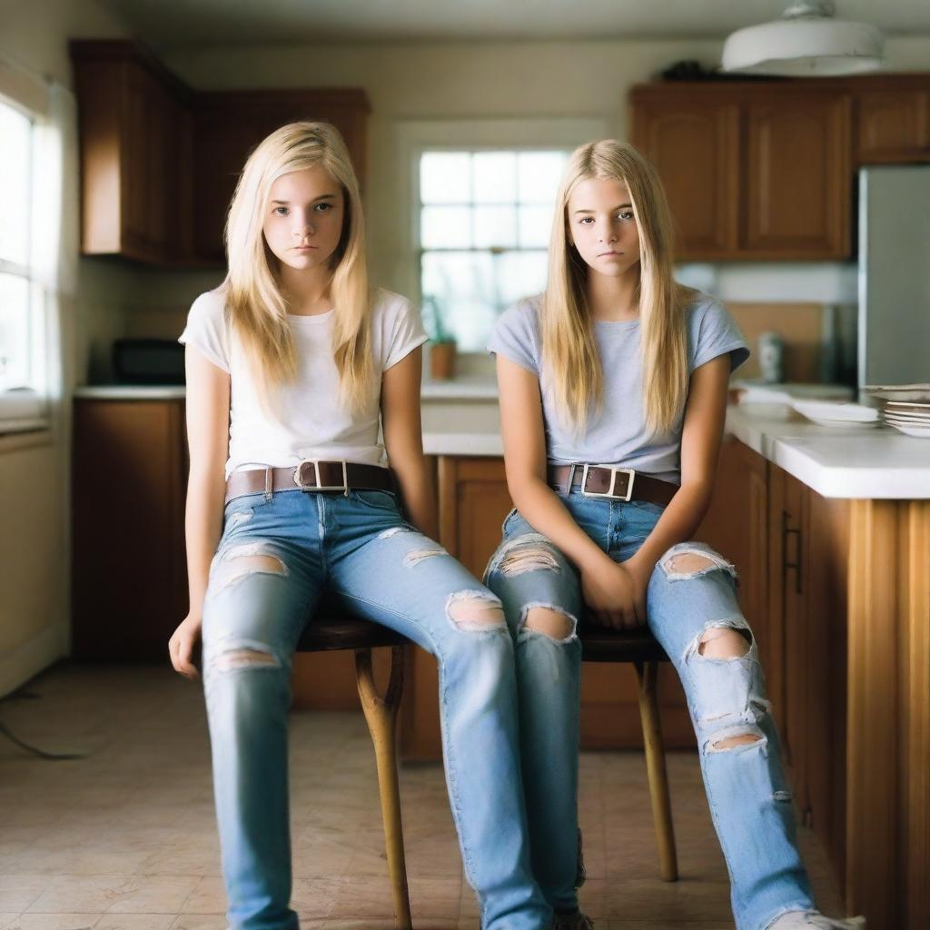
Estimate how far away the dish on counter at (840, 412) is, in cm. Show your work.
Edge pixels: (791, 409), (879, 417)
Physical size ≈ 16.9 cm
Size in pixels = √((879 − 791)² + (417 − 409)²) = 88 px
Focal length ≈ 1160 px
Depth = focal length × physical size / size in pixels = 1160 × 16.9 / 88 = 222.8 cm
